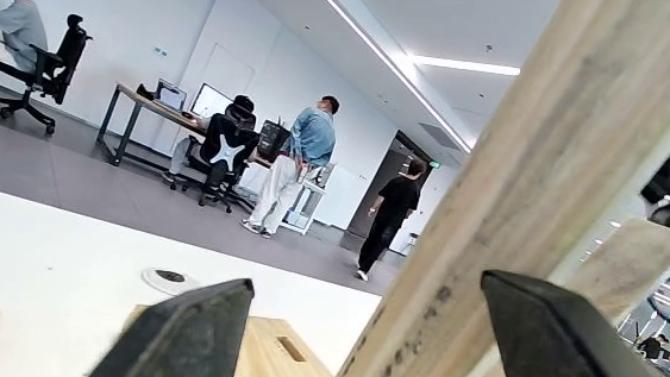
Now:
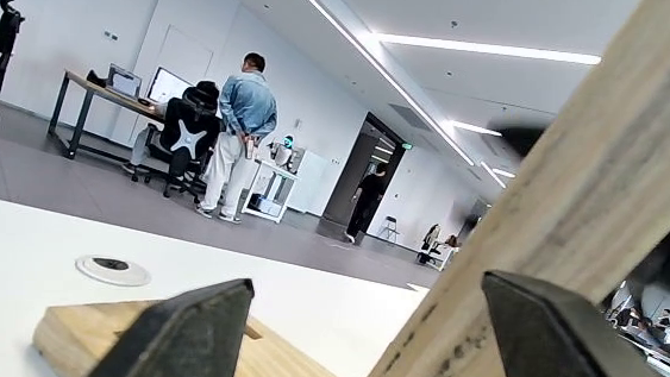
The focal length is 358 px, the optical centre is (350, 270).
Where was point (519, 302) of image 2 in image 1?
on the gripper
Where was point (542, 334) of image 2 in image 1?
on the gripper
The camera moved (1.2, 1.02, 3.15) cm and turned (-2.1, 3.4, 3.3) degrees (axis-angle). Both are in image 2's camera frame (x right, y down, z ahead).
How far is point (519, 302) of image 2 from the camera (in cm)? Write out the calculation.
Match in image 1: it moves with the camera, so can't triangulate
Estimated depth ≈ 7.7 cm
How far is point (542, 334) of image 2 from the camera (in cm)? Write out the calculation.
Match in image 1: it moves with the camera, so can't triangulate
Estimated depth ≈ 6.9 cm
